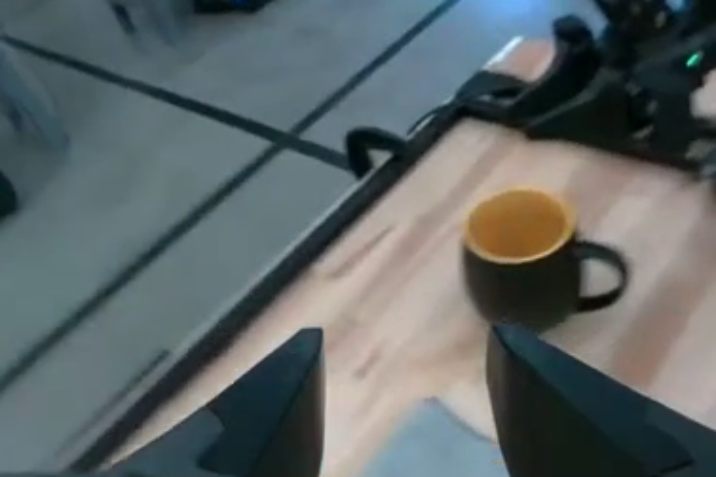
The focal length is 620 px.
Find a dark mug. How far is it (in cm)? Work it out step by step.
Pixel: (527, 267)
Edge pixels: (516, 191), (563, 320)
Apparent size = √((563 − 516)² + (320 − 191)²) = 137 px
Physical size ≈ 11.7 cm
Distance = focal length × physical size / apparent size = 620 × 11.7 / 137 = 52.9 cm
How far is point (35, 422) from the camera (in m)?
1.66
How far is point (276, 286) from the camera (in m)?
0.68
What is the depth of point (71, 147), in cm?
265.7
